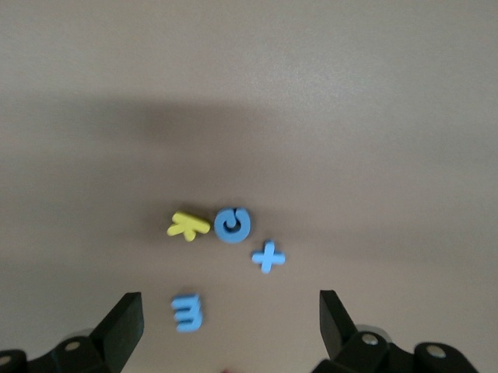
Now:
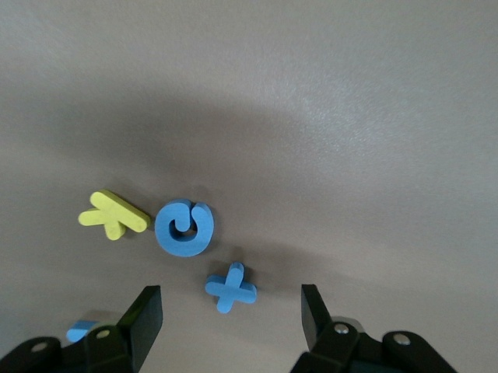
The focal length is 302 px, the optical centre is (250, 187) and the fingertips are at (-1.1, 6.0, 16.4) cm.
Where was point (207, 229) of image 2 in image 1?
[246, 223]
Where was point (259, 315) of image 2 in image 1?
[289, 270]
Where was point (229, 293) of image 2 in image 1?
[268, 260]
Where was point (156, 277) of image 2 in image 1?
[219, 259]
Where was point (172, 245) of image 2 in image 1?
[226, 237]
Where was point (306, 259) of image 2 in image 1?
[313, 229]
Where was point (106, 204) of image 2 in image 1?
[183, 220]
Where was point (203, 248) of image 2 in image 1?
[246, 235]
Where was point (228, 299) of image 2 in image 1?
[267, 264]
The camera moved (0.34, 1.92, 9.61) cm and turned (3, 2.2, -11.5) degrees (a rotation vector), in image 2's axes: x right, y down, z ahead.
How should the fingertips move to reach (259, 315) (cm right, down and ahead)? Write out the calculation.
Match in image 1: (289, 270)
Lens distortion: small
With the camera's turn undone = (289, 270) rotated by (-3, -2.2, 11.5) degrees = (259, 292)
Disparity in y = 292 − 315 = -23 px
Pixels from centre = 292 − 187 = 105 px
Depth = (focal length × move down − pixels from centre × move ahead) ÷ disparity = (302 × 1.92 − 105 × 9.61) ÷ (-23) = (579.84 − 1009.05) ÷ (-23) = -429.21 ÷ (-23) = 18.7 cm
Right of the camera = (x − centre x) × depth ÷ focal length = (259 − 250) × 18.7 ÷ 302 = 0.6 cm
Down from the camera = (y − centre y) × depth ÷ focal length = (315 − 187) × 18.7 ÷ 302 = 7.9 cm
Offset = (right, down, depth) − fingertips = (0.6, 7.9, 18.7) − (-1.1, 6.0, 16.4) = (1.7, 1.9, 2.3) cm
Between the fingers? no
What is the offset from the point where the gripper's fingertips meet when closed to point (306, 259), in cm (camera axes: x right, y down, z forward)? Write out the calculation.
Match in image 1: (313, 229)
Lens distortion: small
With the camera's turn undone = (313, 229) rotated by (-3, -2.2, 11.5) degrees = (290, 255)
Disparity in x = 290 − 306 = -16 px
Pixels from centre = 290 − 250 = 40 px
Depth = (focal length × move right − pixels from centre × move ahead) ÷ disparity = (302 × 0.34 − 40 × 9.61) ÷ (-16) = (102.68 − 384.4) ÷ (-16) = -281.72 ÷ (-16) = 17.6 cm
Right of the camera = (x − centre x) × depth ÷ focal length = (306 − 250) × 17.6 ÷ 302 = 3.3 cm
Down from the camera = (y − centre y) × depth ÷ focal length = (259 − 187) × 17.6 ÷ 302 = 4.2 cm
Offset = (right, down, depth) − fingertips = (3.3, 4.2, 17.6) − (-1.1, 6.0, 16.4) = (4.4, -1.8, 1.2) cm
Between the fingers? maybe
